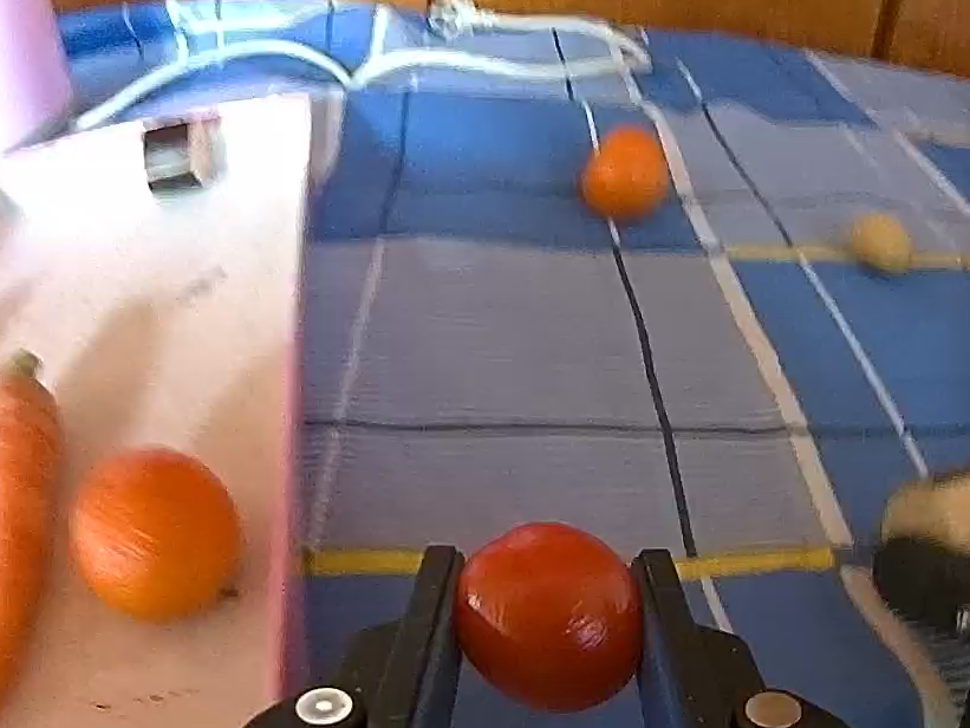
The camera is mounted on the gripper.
1. Could you check which is nearer to the camera, the orange near x=154, y=531 or the red tomato near x=551, y=616?
red tomato
2. How far is the carrot near x=1, y=537 from the orange near x=154, y=531, in centimeters? A rough figure will do. Leave out the unit.
5
3. Before I pick it up, is the red tomato near x=551, y=616 wider than 1.2 cm?
Yes
4. From the camera, how far is the carrot near x=1, y=537, in centimeters? A rough figure will do. Leave out the unit.
13
